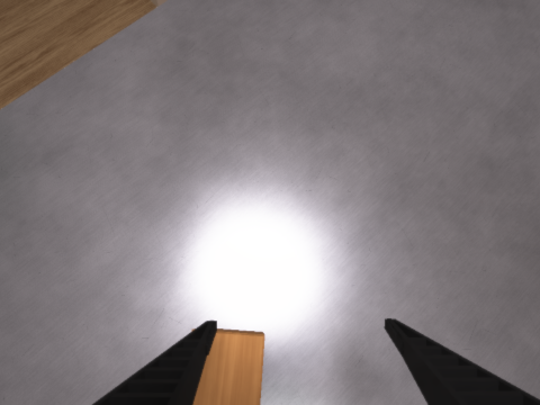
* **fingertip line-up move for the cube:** Left by 3.6 cm, then down by 4.7 cm.
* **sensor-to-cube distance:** 21.9 cm.
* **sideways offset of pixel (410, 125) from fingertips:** Right by 10.5 cm.
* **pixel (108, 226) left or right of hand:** Left.
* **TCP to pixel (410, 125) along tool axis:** 16.7 cm.
